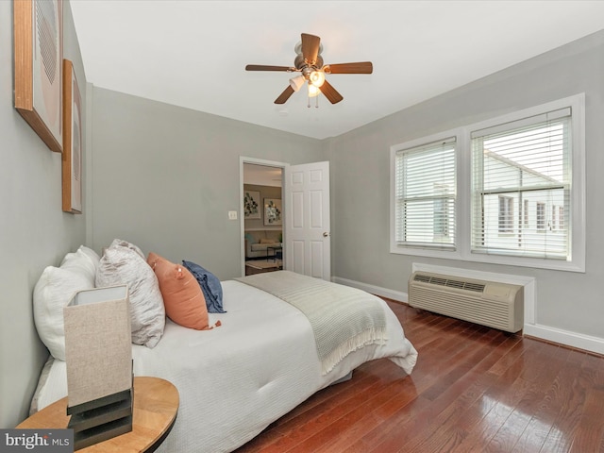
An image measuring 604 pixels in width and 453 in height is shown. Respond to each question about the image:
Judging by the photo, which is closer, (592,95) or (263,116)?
(592,95)

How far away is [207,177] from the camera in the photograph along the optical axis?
3.64m

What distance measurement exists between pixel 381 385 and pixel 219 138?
3.47 metres

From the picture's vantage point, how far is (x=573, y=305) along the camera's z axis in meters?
2.35

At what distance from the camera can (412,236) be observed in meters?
3.62

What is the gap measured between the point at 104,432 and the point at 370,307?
151 cm

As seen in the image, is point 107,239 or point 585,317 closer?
point 585,317

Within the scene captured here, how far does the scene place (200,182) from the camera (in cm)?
359

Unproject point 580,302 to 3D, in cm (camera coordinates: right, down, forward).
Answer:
(242, 66, 231)

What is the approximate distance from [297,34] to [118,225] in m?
2.72

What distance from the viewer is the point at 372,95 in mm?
3227

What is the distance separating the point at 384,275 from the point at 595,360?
2156mm

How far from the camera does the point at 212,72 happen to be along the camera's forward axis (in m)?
2.71

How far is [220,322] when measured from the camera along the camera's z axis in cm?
152

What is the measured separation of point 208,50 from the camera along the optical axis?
2.37 metres

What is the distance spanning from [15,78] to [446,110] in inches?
143

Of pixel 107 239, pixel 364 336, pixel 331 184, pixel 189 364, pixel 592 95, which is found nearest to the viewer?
pixel 189 364

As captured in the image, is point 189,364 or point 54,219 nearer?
point 189,364

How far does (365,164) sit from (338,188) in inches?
27.3

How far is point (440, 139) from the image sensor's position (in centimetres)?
324

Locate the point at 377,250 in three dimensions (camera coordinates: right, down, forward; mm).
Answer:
(1134, 364, 4035)

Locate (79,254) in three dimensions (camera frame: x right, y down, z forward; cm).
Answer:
(-131, 16, 157)

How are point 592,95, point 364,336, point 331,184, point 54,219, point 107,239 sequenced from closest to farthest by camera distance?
point 54,219
point 364,336
point 592,95
point 107,239
point 331,184
